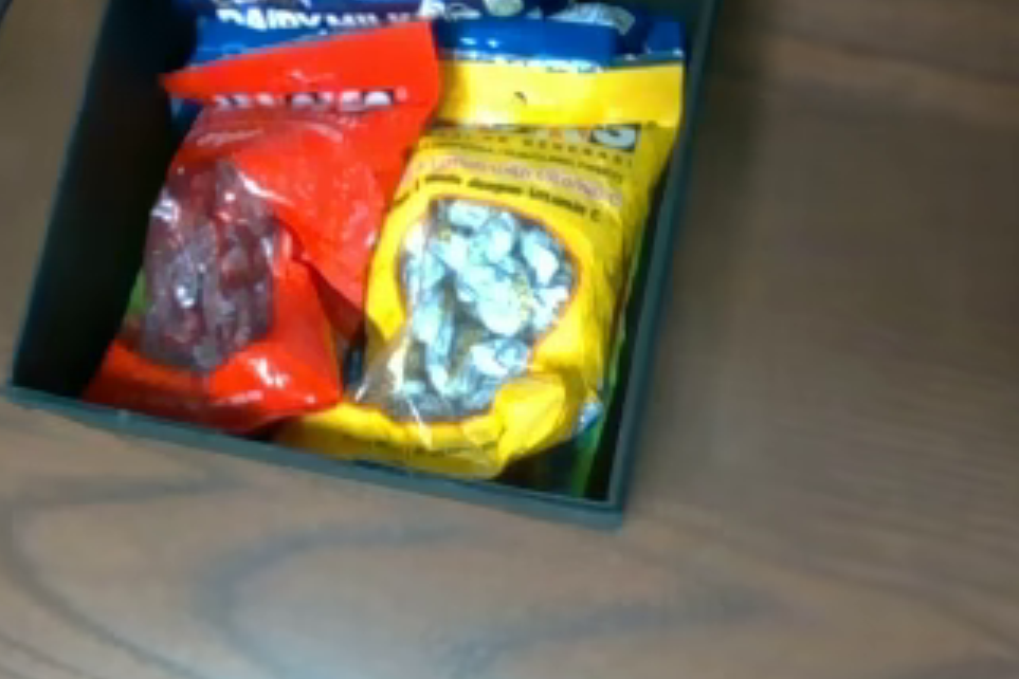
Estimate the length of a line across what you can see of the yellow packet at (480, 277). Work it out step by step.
True size ≈ 13.9 cm
Edges: (424, 467), (543, 69)
Apparent size = √((543 − 424)² + (467 − 69)²) = 415 px
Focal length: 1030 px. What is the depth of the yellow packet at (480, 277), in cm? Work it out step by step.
Distance = focal length × true size / apparent size = 1030 × 13.9 / 415 = 34.5 cm
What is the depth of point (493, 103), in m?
0.343
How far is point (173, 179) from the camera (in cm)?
35.6
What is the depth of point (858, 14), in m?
0.373
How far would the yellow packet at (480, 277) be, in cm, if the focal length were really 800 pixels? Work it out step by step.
Distance = focal length × true size / apparent size = 800 × 13.9 / 415 = 26.8 cm
